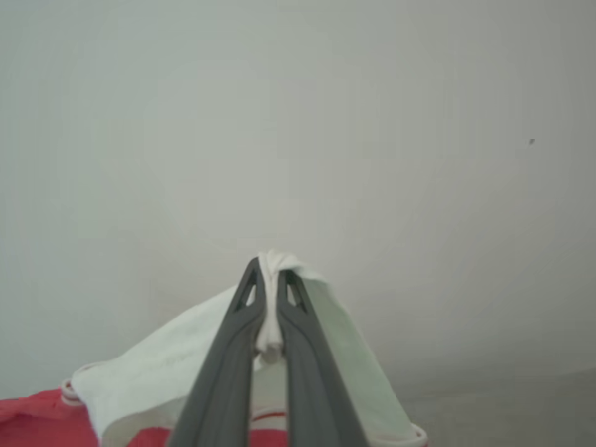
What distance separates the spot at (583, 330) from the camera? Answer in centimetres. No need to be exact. It's about 40 centimetres away.
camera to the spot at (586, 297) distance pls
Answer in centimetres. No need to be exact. Approximately 39 centimetres.
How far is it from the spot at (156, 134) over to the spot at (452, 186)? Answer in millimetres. Best guess: 371 millimetres.
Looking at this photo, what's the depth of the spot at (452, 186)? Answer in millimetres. 363 millimetres.
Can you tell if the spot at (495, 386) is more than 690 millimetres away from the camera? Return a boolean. False
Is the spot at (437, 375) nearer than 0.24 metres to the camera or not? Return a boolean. False
